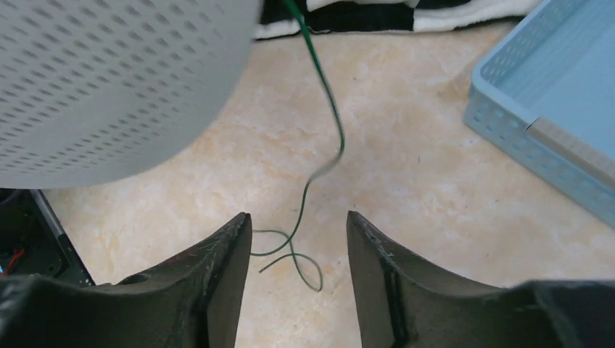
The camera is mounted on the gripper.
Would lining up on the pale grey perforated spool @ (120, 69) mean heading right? no
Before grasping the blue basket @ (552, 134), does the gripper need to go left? no
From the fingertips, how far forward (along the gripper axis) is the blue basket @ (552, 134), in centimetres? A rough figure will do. 9 centimetres from the fingertips.
